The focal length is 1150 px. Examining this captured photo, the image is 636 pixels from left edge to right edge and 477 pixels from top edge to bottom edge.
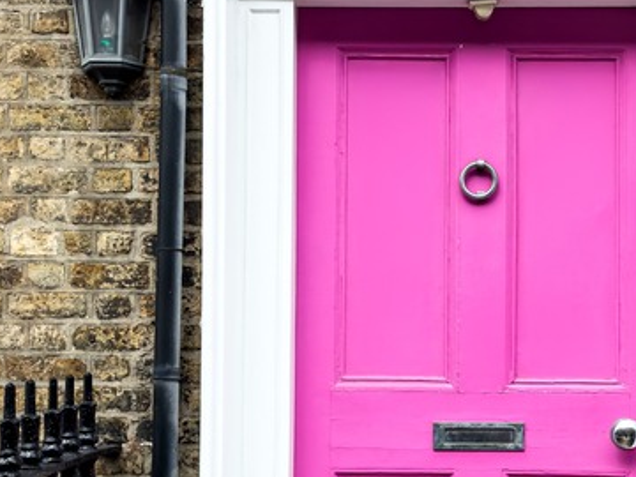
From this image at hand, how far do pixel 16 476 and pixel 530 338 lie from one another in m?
1.47

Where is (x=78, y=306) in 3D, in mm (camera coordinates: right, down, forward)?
(-659, 191, 3294)

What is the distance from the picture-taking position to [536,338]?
10.8 feet

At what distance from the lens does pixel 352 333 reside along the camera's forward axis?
11.0 feet

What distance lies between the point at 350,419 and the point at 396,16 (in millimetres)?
1191

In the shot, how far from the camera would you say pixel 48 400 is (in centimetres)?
309

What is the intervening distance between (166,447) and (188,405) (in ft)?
0.44

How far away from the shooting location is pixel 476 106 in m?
3.35

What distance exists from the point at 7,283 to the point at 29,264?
8 cm

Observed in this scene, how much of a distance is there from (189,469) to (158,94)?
3.42ft

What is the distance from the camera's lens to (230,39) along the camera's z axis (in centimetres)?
333

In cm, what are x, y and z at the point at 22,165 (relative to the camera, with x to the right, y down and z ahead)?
(-82, -20, 334)

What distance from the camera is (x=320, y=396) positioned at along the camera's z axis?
3338 millimetres

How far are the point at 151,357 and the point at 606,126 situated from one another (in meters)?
1.46

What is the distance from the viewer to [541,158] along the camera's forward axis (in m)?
3.33

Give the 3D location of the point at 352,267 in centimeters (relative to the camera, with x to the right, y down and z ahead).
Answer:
(10, 9, 337)

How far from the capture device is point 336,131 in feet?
11.2

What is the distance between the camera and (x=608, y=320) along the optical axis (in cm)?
326
